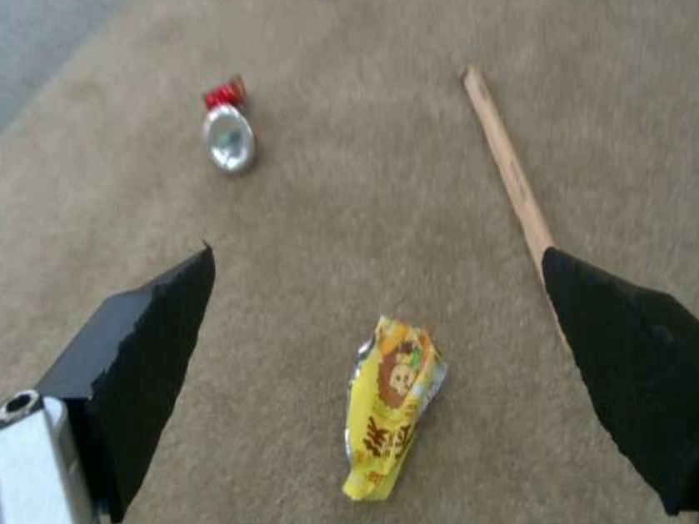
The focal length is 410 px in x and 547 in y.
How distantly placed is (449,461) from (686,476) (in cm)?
21.2

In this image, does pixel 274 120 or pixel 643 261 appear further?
pixel 274 120

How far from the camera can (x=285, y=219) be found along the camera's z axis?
0.404 metres

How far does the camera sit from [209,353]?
35.3cm

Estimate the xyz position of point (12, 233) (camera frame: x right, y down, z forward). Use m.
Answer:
(-0.416, -0.026, 0.488)

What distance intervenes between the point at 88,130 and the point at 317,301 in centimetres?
42.6

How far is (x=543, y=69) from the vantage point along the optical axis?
0.420 metres

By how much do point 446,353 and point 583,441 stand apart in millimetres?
98

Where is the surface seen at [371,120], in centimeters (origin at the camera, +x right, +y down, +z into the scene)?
(2.3, -11.7, 44.1)

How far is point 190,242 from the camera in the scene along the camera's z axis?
0.418 m

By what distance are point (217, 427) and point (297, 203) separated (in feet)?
0.583

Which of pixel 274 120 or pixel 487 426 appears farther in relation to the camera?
pixel 274 120

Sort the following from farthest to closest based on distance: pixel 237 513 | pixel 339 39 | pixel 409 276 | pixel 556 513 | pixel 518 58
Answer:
pixel 339 39
pixel 518 58
pixel 409 276
pixel 237 513
pixel 556 513

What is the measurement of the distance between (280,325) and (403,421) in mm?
132

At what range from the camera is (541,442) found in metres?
0.266

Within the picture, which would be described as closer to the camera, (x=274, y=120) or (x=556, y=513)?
(x=556, y=513)

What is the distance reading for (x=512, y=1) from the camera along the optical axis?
484 mm

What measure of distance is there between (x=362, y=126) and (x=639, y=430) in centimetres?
38.3

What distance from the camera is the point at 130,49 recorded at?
636 millimetres

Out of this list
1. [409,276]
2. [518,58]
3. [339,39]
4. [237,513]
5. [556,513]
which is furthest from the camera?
[339,39]

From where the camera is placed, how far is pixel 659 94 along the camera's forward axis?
374mm

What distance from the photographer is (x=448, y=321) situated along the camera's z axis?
319 mm

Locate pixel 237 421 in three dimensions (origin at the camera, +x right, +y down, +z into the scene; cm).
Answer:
(-9.1, 9.6, 32.0)
